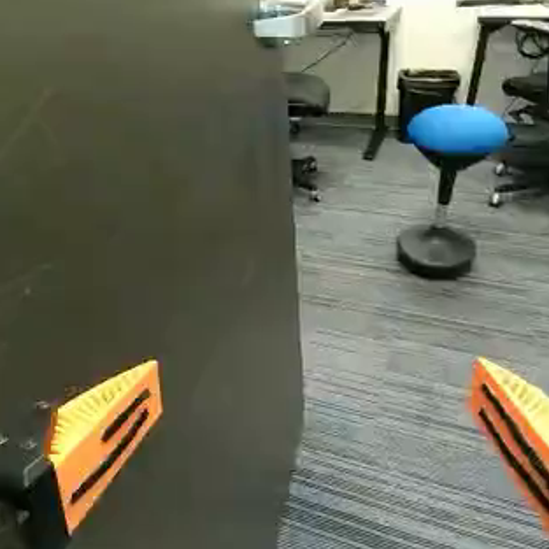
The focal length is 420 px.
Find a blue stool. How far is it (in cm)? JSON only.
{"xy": [455, 135], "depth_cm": 132.5}
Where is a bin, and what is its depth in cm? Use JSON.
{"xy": [423, 90], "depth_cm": 255.6}
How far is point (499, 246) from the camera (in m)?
1.823
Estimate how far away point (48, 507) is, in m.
0.117
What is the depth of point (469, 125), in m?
1.333
